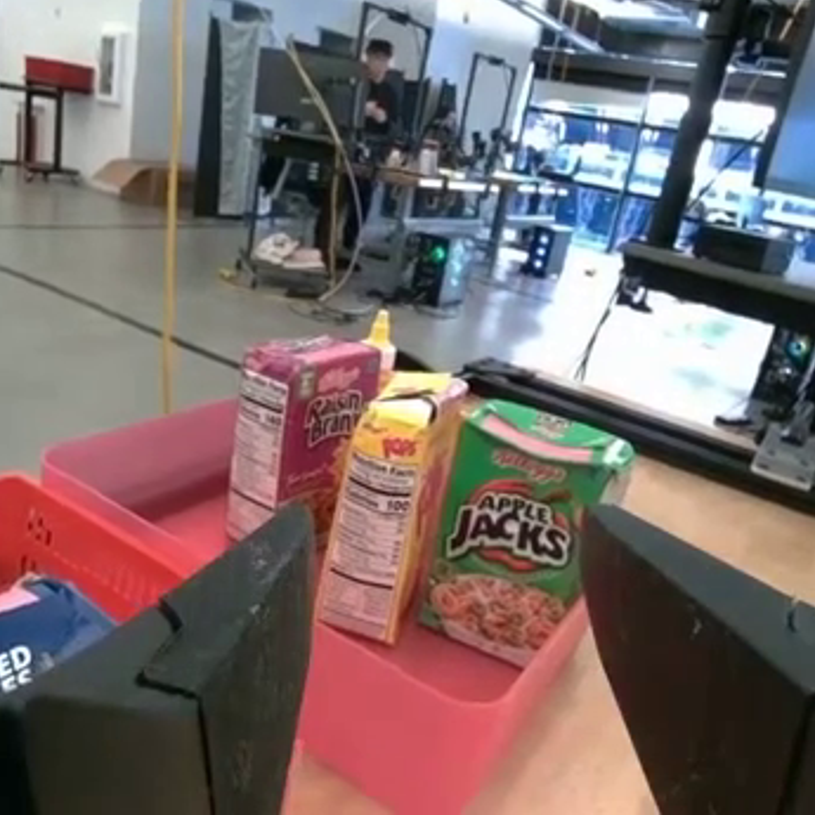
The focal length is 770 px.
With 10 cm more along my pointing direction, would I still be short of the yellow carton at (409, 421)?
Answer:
Yes
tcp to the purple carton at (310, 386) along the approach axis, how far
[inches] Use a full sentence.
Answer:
The forward distance from the fingertips along the gripper's axis to the purple carton at (310, 386) is 11.0 in.
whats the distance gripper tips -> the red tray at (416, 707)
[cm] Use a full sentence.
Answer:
Distance from the claw tips to the red tray at (416, 707) is estimated at 17.9 cm.
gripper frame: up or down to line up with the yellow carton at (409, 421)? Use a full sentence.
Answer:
In the gripper frame, the vertical direction toward the yellow carton at (409, 421) is down.
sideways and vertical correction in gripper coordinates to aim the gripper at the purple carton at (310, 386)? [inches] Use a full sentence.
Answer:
To center the purple carton at (310, 386) on the tool axis, the gripper moves 1.7 in to the left and 2.9 in down.
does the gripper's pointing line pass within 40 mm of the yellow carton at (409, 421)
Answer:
No
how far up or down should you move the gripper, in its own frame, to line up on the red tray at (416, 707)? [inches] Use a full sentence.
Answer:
The gripper's vertical error to the red tray at (416, 707), expressed in its own frame, is 5.4 in down.
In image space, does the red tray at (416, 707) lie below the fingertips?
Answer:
Yes.
